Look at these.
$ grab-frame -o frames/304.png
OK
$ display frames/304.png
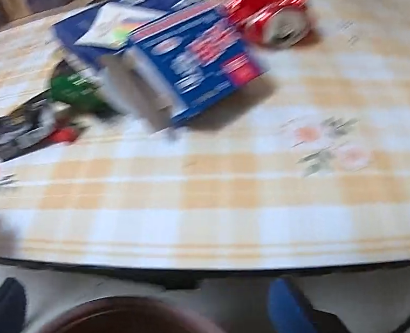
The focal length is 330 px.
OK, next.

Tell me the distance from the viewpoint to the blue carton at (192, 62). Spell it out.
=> nine inches
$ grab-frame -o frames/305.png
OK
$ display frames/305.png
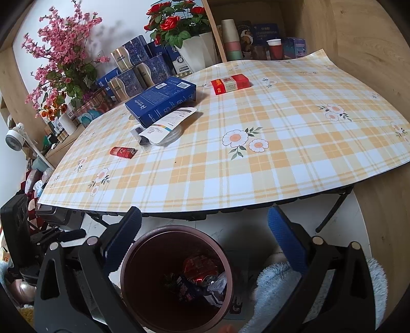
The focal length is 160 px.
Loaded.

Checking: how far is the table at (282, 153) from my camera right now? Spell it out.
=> seven inches
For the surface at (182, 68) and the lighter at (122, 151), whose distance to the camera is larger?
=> the surface at (182, 68)
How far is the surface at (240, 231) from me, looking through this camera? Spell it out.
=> twenty-four inches
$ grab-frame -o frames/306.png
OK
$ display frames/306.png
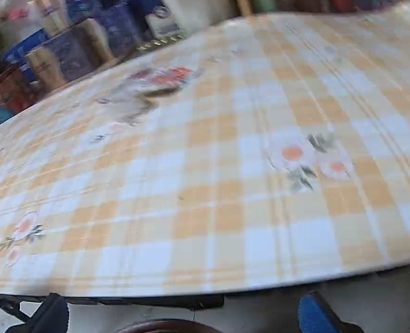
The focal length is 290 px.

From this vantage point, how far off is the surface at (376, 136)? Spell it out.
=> eight inches
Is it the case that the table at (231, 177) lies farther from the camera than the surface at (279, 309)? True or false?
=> false
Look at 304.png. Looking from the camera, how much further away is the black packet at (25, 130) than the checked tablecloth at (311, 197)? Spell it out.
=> two inches
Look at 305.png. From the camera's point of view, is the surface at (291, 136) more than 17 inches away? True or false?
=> false
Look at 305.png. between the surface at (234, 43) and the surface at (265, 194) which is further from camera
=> the surface at (234, 43)
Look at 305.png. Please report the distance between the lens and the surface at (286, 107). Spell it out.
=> ten inches
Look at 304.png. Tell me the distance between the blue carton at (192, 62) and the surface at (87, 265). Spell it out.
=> six inches
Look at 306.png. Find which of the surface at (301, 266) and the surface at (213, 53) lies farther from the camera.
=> the surface at (213, 53)
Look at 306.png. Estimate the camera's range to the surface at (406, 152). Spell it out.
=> seven inches
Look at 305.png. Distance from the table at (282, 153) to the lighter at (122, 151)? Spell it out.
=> eleven inches
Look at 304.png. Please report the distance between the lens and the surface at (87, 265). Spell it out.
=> seven inches
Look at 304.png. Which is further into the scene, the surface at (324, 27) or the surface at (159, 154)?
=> the surface at (324, 27)
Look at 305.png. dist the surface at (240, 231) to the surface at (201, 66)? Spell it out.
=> twenty-eight inches
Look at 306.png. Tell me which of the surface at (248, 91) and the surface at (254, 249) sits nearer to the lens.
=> the surface at (254, 249)
